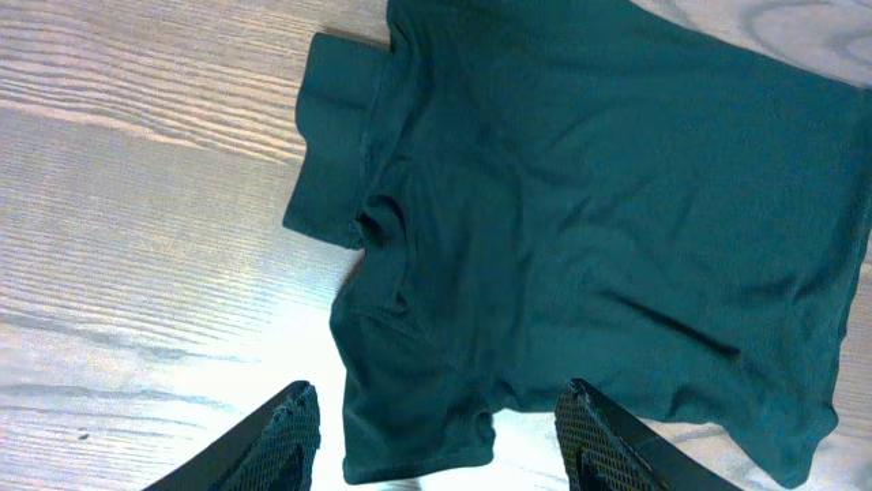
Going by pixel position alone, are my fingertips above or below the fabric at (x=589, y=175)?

below

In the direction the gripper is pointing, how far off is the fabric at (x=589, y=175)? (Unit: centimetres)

36.2 cm

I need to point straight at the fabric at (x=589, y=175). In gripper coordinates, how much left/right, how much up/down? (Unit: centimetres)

15.2 cm to the right / 6.1 cm down

